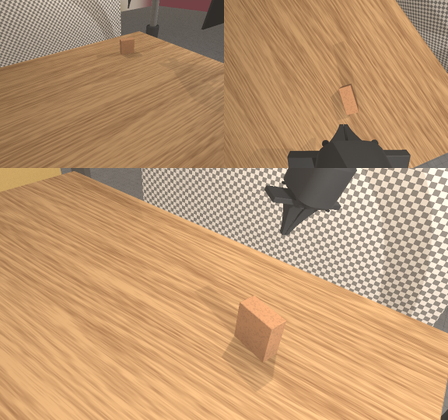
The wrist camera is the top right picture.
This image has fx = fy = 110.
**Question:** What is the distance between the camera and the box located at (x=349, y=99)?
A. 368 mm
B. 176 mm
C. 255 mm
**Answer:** C

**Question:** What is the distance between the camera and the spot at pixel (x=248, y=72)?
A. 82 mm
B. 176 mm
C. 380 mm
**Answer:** C

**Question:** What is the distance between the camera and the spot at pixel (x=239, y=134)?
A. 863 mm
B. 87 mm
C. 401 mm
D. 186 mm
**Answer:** C

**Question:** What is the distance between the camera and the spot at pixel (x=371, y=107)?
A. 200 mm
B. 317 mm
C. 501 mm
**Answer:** B

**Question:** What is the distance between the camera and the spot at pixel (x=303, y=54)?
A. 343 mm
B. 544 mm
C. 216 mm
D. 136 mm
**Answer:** A

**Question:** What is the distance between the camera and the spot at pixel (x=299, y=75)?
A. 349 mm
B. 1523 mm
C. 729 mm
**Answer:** A

